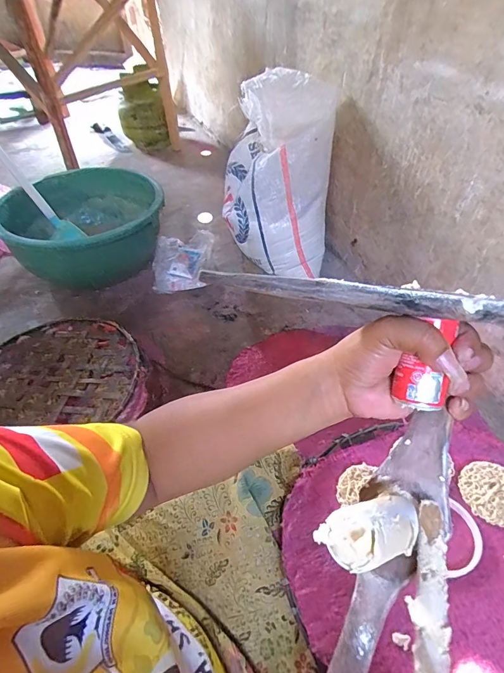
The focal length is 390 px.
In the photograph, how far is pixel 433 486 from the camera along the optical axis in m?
0.270

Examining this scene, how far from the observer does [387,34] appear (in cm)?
78.0

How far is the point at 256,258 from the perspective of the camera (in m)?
1.132

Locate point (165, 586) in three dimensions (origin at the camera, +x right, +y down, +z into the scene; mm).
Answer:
(-96, 277, 433)

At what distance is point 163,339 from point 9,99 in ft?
5.836

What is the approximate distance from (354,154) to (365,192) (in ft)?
0.330

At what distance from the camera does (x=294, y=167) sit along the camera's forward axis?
956 millimetres

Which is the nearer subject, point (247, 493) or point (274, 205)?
point (247, 493)

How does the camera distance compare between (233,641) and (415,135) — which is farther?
(415,135)

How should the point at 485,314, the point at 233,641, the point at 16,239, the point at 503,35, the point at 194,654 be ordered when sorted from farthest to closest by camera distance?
the point at 16,239 > the point at 503,35 > the point at 233,641 > the point at 194,654 > the point at 485,314

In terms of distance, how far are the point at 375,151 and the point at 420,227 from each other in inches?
8.66

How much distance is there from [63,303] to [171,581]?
820mm

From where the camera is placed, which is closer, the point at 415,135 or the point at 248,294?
the point at 415,135

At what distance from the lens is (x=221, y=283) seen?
110.2cm

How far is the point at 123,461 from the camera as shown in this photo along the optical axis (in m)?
0.317

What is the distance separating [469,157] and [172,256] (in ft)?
2.552

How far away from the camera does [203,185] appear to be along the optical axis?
1578 mm

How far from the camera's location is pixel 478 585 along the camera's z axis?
0.413 metres

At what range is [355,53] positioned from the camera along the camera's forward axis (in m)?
0.864

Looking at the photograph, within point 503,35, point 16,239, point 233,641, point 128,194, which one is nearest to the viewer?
point 233,641

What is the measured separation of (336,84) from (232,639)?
1108mm

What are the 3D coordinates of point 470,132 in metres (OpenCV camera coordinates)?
(0.381, -0.356, 0.682)

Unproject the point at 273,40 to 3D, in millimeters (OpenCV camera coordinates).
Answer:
(64, -895, 1183)
